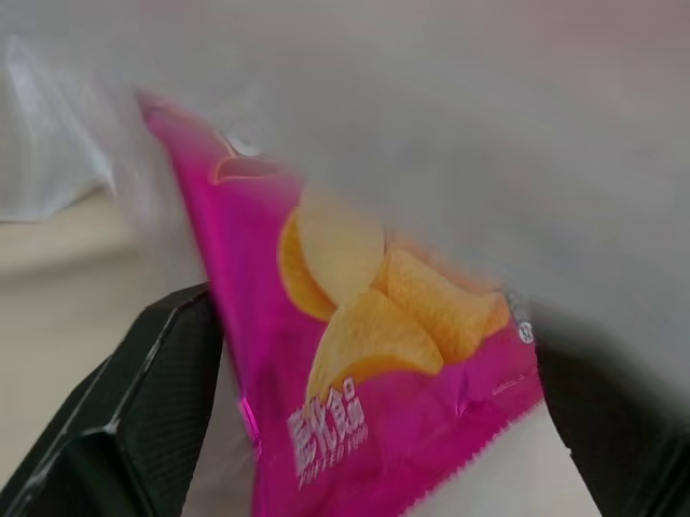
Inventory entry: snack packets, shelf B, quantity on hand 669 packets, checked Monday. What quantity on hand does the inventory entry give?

669 packets

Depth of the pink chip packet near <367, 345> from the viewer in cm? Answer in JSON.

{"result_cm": 10.4}

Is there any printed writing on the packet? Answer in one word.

Yes

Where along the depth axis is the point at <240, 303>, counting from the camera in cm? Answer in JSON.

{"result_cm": 8.7}

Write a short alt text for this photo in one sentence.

A bright pink snack packet with pictures of chips on it sits between two dark gripper fingers.

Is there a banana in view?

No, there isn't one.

